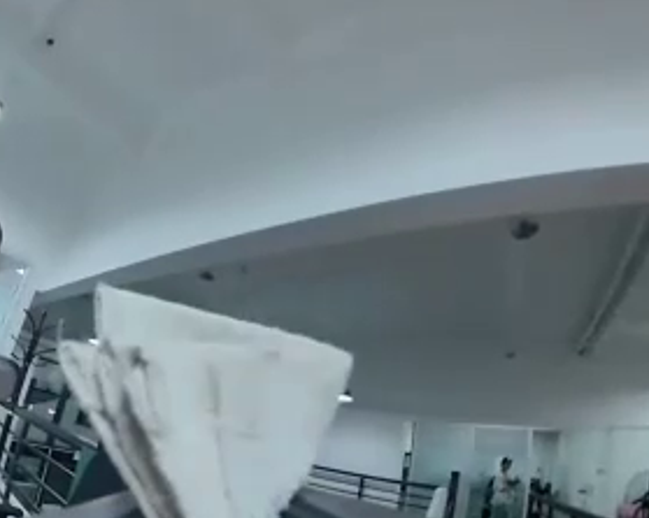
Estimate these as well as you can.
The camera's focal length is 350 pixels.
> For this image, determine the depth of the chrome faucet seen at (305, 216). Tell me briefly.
I'd need a view that shows the chrome faucet, and this one doesn't.
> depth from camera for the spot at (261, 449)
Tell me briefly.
Estimated at 0.09 metres.
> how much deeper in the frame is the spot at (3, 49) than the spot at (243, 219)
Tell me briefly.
0.33 metres.
